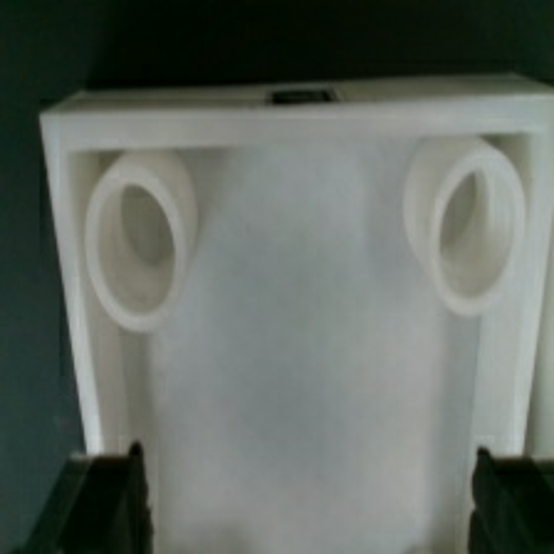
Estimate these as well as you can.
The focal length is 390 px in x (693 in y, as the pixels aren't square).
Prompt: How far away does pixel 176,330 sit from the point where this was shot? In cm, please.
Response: Approx. 16.5 centimeters

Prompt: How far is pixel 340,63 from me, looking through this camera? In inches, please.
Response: Approx. 5.7 inches

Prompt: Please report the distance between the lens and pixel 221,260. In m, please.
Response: Approx. 0.159 meters

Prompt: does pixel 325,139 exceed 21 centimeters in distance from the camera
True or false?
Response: False

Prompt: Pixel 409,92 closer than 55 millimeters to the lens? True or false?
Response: False

